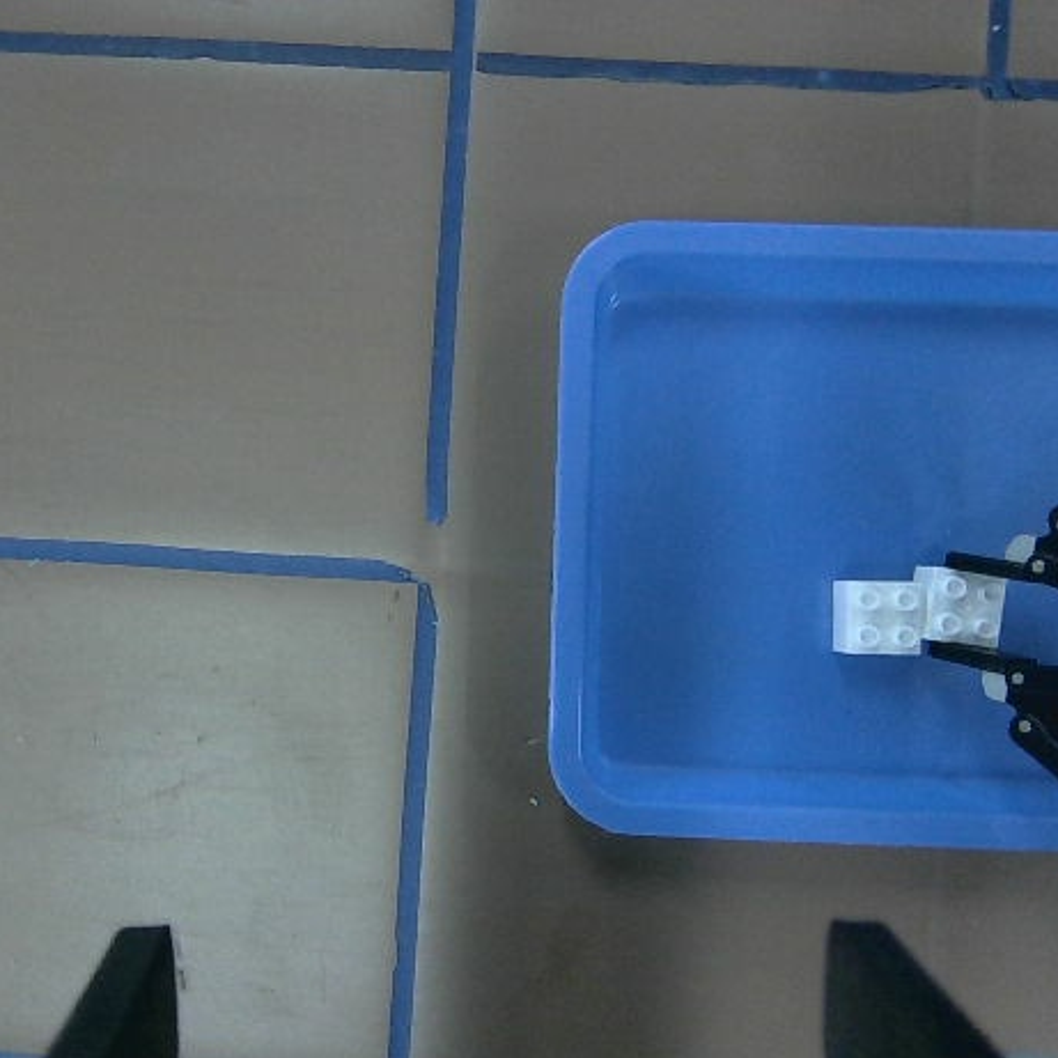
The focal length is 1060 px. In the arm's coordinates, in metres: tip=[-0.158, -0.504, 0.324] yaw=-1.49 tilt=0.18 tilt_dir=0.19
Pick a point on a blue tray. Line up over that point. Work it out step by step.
Blue tray: pixel (802, 409)
Going straight down, the gripper lands at: (472, 722)
Error right in the image ≈ 0.155 m
Error up in the image ≈ 0.140 m
Image right, in the arm's axes = (cos(yaw), sin(yaw)) = (cos(-1.49), sin(-1.49)) = (0.081, -0.997)
Image up, in the arm's axes = (-sin(yaw), cos(yaw)) = (0.997, 0.081)
Move = error right × image right + error up × image up = 0.155 × (0.081, -0.997) + 0.140 × (0.997, 0.081) = (0.152, -0.143) m
Goal = tip + move = (-0.158, -0.504) + (0.152, -0.143) = (-0.006, -0.647) m
Length of the move = √(0.152² + (-0.143)²) = 0.209 m
Already lined up (within 0.02 m)? 0.209 ≥ 0.02, so no
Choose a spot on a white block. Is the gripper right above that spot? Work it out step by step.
White block: pixel (960, 600)
Going straight down, the gripper lands at: (472, 722)
Error right in the image ≈ 0.214 m
Error up in the image ≈ 0.051 m
Image right, in the arm's axes = (cos(yaw), sin(yaw)) = (cos(-1.49), sin(-1.49)) = (0.081, -0.997)
Image up, in the arm's axes = (-sin(yaw), cos(yaw)) = (0.997, 0.081)
Move = error right × image right + error up × image up = 0.214 × (0.081, -0.997) + 0.051 × (0.997, 0.081) = (0.068, -0.209) m
Goal = tip + move = (-0.158, -0.504) + (0.068, -0.209) = (-0.090, -0.713) m
Length of the move = √(0.068² + (-0.209)²) = 0.220 m
Lined up (within 0.02 m)? 0.220 ≥ 0.02, so no
